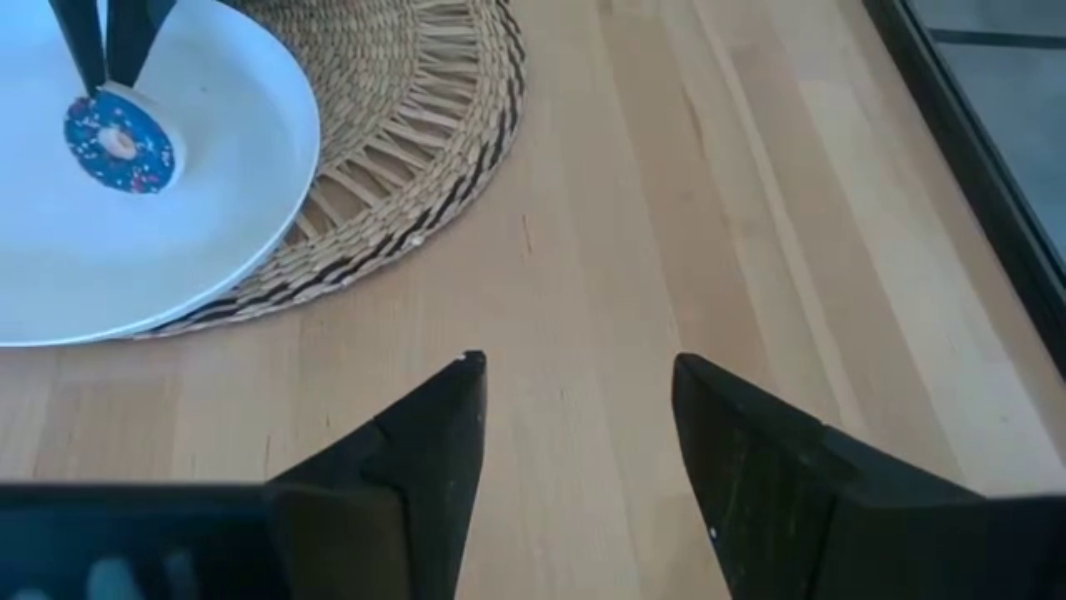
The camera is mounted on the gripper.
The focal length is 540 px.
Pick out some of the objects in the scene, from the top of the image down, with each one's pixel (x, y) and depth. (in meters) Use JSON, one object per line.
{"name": "woven placemat", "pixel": [420, 102], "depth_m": 0.314}
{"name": "white plate", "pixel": [82, 260], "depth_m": 0.234}

